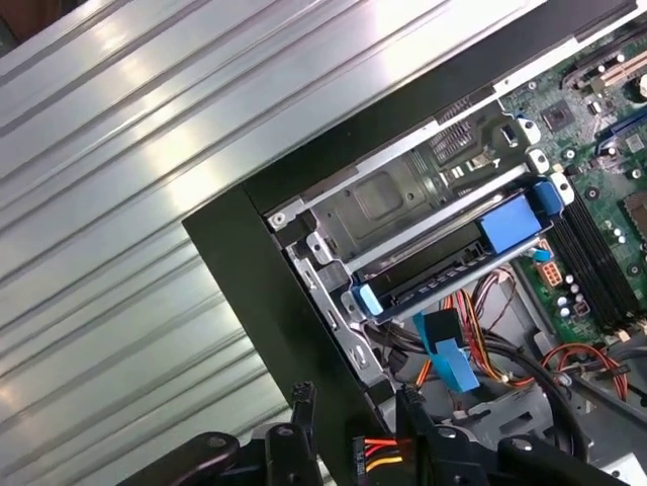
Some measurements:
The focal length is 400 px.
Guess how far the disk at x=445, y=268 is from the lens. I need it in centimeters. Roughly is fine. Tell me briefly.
Looks like 21 cm.
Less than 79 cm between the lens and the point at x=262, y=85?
yes
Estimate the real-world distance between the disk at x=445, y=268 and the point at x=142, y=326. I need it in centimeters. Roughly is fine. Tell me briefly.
30 cm or so.
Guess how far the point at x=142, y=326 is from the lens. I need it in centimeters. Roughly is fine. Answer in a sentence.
I'd estimate 38 cm.
